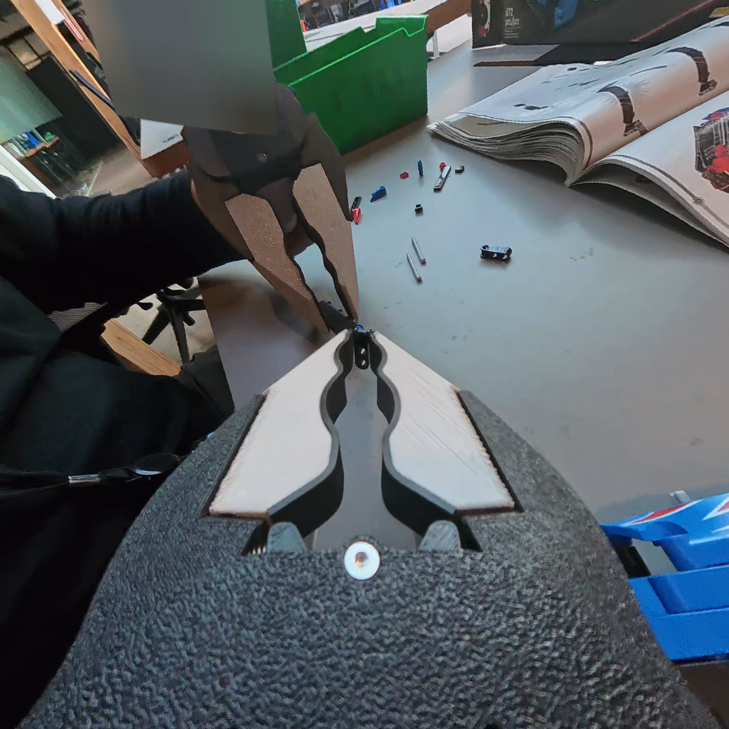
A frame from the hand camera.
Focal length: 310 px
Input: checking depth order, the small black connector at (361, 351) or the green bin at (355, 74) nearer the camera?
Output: small black connector
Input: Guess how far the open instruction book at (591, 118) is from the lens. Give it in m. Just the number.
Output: 0.239
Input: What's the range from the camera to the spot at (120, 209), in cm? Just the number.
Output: 30.6
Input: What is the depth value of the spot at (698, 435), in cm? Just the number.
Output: 14.0
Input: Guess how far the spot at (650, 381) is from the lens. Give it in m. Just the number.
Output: 0.159
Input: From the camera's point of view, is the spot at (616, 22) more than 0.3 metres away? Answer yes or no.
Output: yes
